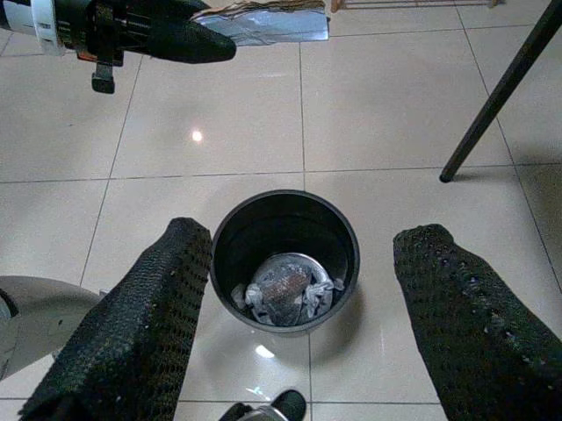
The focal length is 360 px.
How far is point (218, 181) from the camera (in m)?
0.94
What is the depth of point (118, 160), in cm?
99.9
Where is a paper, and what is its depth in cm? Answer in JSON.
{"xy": [284, 21], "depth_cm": 26.9}
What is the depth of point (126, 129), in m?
1.05
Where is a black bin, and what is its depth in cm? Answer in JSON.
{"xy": [313, 228], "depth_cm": 71.2}
